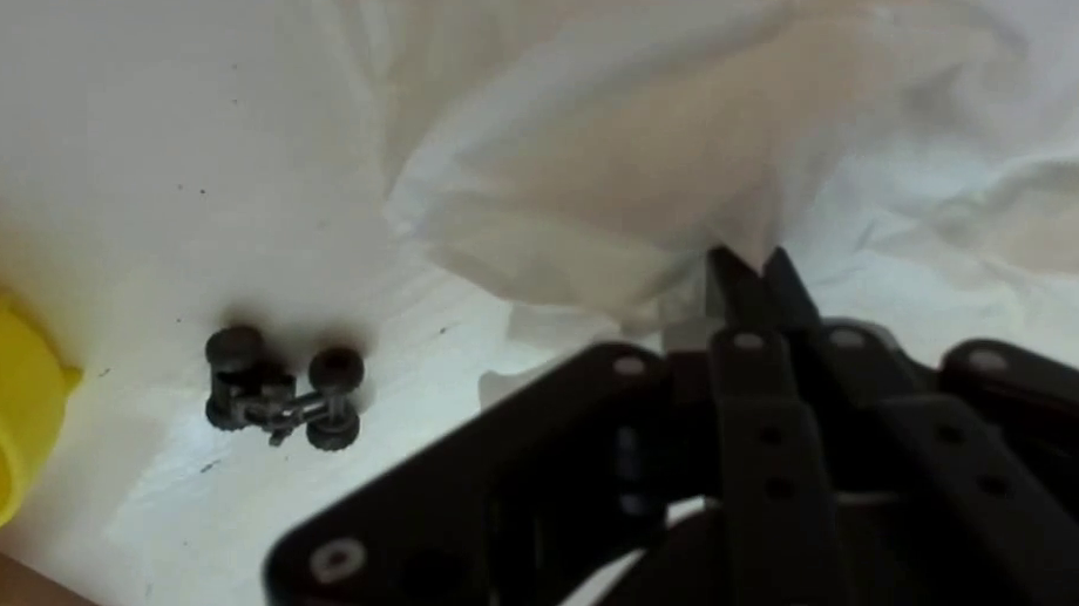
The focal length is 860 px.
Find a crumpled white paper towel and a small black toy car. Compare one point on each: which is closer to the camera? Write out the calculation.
Crumpled white paper towel: pixel (594, 136), depth ≈ 17.0 cm
Small black toy car: pixel (284, 390), depth ≈ 21.5 cm
Compare the depths: 17.0 < 21.5
Closer to the camera: crumpled white paper towel
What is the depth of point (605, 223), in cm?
17.0
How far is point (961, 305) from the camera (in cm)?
19.1
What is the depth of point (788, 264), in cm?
15.7
